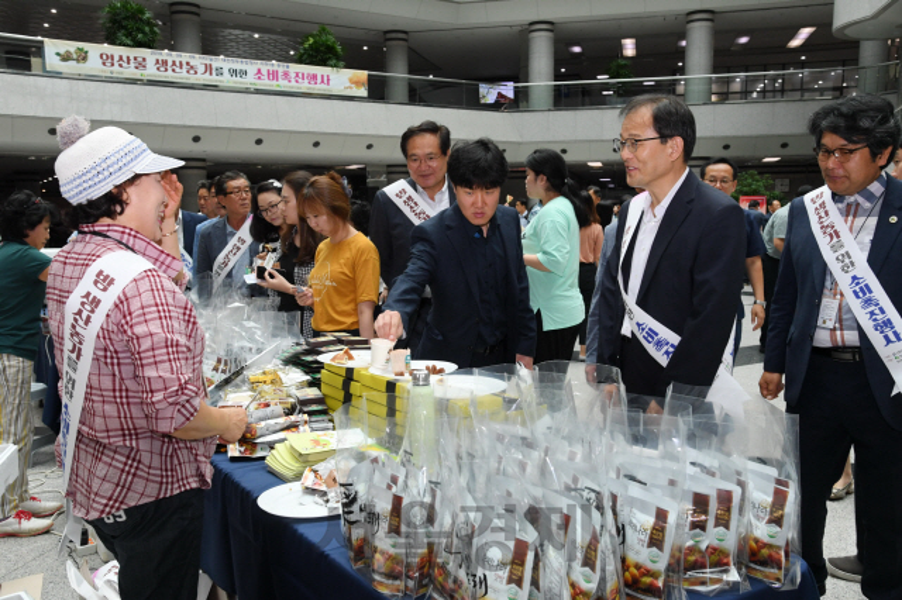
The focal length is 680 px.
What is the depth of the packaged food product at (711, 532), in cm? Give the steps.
Edge pixels: (711, 476), (709, 592)
Actual span ≈ 18.9 cm
Apparent span = √((711 − 709)² + (592 − 476)²) = 116 px
Depth = focal length × actual span ÷ apparent span = 680 × 18.9 ÷ 116 = 110.8 cm
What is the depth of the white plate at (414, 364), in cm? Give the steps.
Edge pixels: (371, 373), (457, 365)
Actual span ≈ 24.3 cm
Apparent span = √((457 − 371)² + (373 − 365)²) = 86 px
Depth = focal length × actual span ÷ apparent span = 680 × 24.3 ÷ 86 = 192.1 cm
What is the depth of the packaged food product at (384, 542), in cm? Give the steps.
Edge pixels: (384, 487), (389, 596)
Actual span ≈ 18.4 cm
Apparent span = √((389 − 384)² + (596 − 487)²) = 109 px
Depth = focal length × actual span ÷ apparent span = 680 × 18.4 ÷ 109 = 114.8 cm
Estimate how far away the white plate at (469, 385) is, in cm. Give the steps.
Edge pixels: (431, 386), (507, 386)
Actual span ≈ 17.9 cm
Apparent span = 507 − 431 = 76 px
Depth = focal length × actual span ÷ apparent span = 680 × 17.9 ÷ 76 = 160.2 cm
